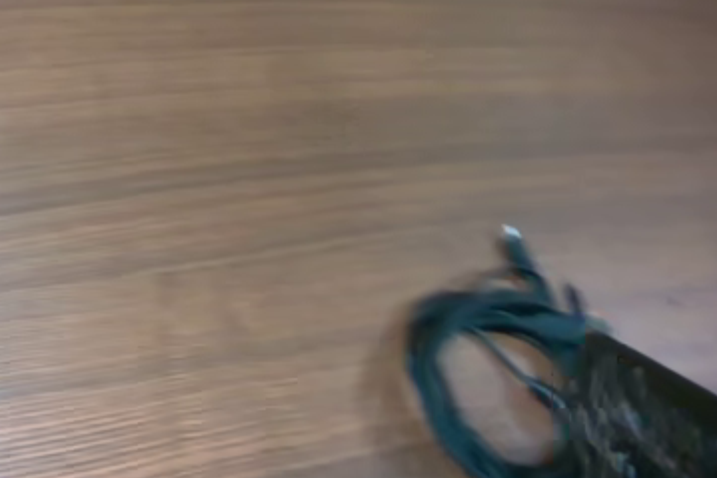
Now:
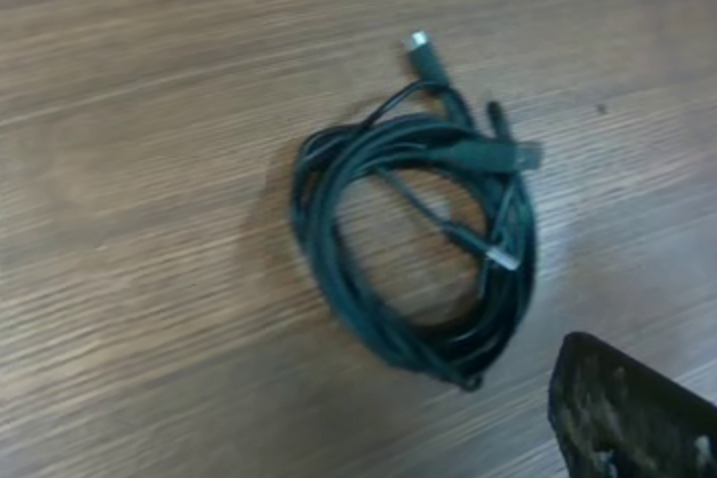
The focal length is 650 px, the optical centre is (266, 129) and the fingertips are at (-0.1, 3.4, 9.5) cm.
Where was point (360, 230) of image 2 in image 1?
[460, 377]
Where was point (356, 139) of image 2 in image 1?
[458, 303]
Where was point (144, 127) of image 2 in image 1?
[299, 277]
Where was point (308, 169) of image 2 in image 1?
[419, 323]
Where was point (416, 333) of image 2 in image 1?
[506, 466]
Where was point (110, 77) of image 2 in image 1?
[279, 238]
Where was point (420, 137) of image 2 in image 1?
[510, 307]
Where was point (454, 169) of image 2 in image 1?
[538, 336]
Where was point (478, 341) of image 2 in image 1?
out of view
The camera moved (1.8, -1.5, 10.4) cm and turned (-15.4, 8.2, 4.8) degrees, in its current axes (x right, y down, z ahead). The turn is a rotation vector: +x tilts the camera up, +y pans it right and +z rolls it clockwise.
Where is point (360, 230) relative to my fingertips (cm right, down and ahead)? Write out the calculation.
Match in image 1: (460, 377)
Lens distortion: small
Corrected for the turn = (460, 377) rotated by (15.4, -8.2, -4.8) degrees = (365, 175)
Parallax in y = 175 − 230 = -55 px
Pixels from centre = 175 − 129 = 46 px
Depth = (focal length × move down − pixels from centre × move ahead) / parallax = (650 × (-1.5) − 46 × 10.4) / (-55) = (-975 − 478.4) / (-55) = -1453.4 / (-55) = 26.4 cm
Right of the camera = (x − centre x) × depth / focal length = (360 − 266) × 26.4 / 650 = 3.8 cm
Down from the camera = (y − centre y) × depth / focal length = (230 − 129) × 26.4 / 650 = 4.1 cm
From the fingertips = (right, down, depth) − fingertips = (3.8, 4.1, 26.4) − (-0.1, 3.4, 9.5) = (3.9, 0.7, 16.9) cm
If I closed now, would that point be between the fingertips? no
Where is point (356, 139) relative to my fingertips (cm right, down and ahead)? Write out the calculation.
Match in image 1: (458, 303)
Lens distortion: small
Corrected for the turn = (458, 303) rotated by (15.4, -8.2, -4.8) degrees = (361, 110)
Parallax in y = 110 − 139 = -29 px
Pixels from centre = 110 − 129 = -19 px
Depth = (focal length × move down − pixels from centre × move ahead) / parallax = (650 × (-1.5) − (-19) × 10.4) / (-29) = (-975 − (-197.6)) / (-29) = -777.4 / (-29) = 26.8 cm
Right of the camera = (x − centre x) × depth / focal length = (356 − 266) × 26.8 / 650 = 3.7 cm
Down from the camera = (y − centre y) × depth / focal length = (139 − 129) × 26.8 / 650 = 0.4 cm
From the fingertips = (right, down, depth) − fingertips = (3.7, 0.4, 26.8) − (-0.1, 3.4, 9.5) = (3.8, -3.0, 17.3) cm
If I closed now, would that point be between the fingertips? no
